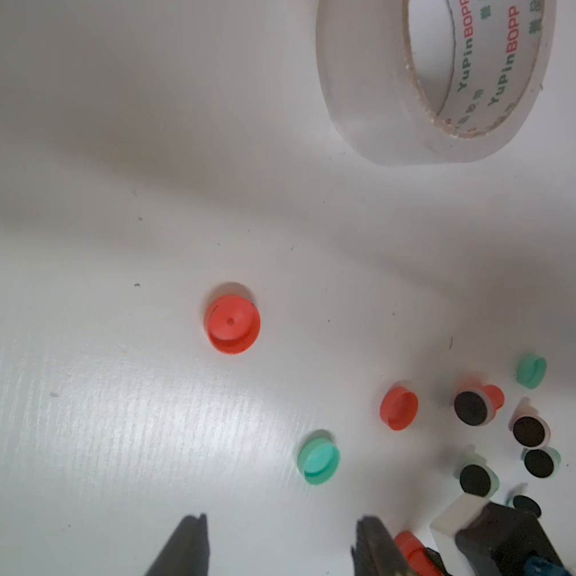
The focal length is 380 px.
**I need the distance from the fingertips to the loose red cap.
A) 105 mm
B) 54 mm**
A) 105 mm

